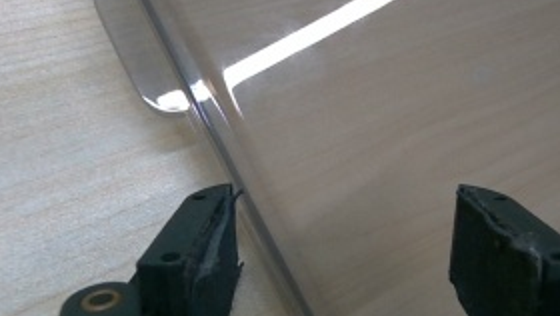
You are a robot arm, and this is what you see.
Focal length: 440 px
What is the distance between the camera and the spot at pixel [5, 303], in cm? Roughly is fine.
Around 11 centimeters.
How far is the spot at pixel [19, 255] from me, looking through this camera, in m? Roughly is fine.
Somewhere near 0.11 meters.
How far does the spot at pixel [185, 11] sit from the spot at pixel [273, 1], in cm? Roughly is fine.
Straight line: 3 centimeters.
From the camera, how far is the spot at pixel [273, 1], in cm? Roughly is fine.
16 centimeters.
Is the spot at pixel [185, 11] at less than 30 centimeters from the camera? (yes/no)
yes
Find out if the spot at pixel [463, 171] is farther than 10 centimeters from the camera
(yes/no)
yes
